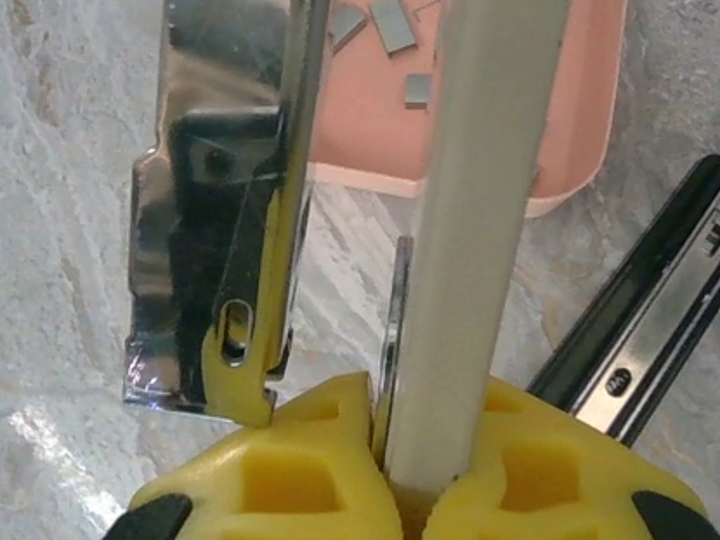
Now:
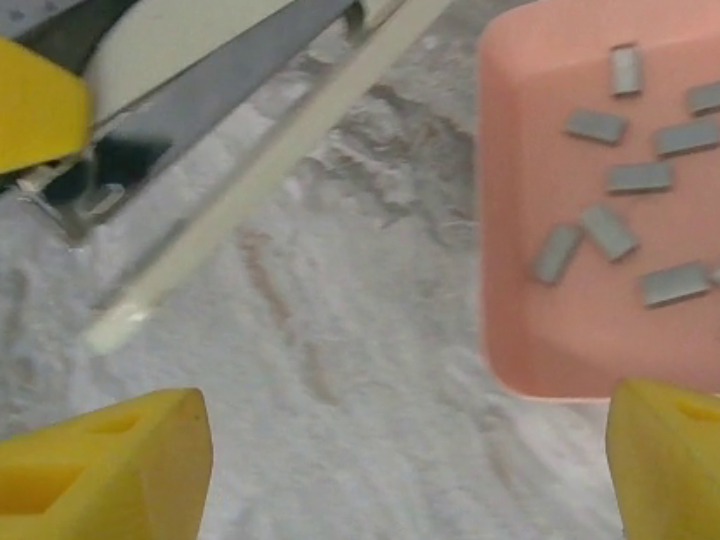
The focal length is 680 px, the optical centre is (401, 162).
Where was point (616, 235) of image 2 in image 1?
[400, 29]
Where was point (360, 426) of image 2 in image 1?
[76, 152]
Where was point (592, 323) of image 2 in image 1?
[347, 108]
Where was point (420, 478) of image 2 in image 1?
[125, 215]
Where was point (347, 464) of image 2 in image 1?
[51, 186]
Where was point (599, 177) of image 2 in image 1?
out of view
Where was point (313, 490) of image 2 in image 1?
[4, 204]
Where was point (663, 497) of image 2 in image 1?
on the gripper
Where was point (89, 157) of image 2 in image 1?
out of view
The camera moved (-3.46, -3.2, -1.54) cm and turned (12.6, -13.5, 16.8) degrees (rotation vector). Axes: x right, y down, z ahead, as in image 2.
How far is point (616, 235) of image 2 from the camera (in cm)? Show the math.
Same point in image 1: (400, 29)
Lens distortion: small
Without the rotation = (400, 29) rotated by (-12.6, 13.5, -16.8) degrees = (543, 160)
Shift in y = 160 - 235 = -75 px
Pixels from centre = 160 - 162 = -2 px
Depth = (focal length * move down - pixels from centre * move ahead) / shift = (680 * (-3.2) - (-2) * (-1.54)) / (-75) = (-2176 - 3.08) / (-75) = -2179.08 / (-75) = 29.1 cm
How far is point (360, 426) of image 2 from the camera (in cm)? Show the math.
Same point in image 1: (76, 152)
Lens distortion: small
Without the rotation = (76, 152) rotated by (-12.6, 13.5, -16.8) degrees = (279, 366)
Shift in x = 279 - 360 = -81 px
Pixels from centre = 279 - 401 = -122 px
Depth = (focal length * move right - pixels from centre * move ahead) / shift = (680 * (-3.46) - (-122) * (-1.54)) / (-81) = (-2352.8 - 187.88) / (-81) = -2540.68 / (-81) = 31.4 cm
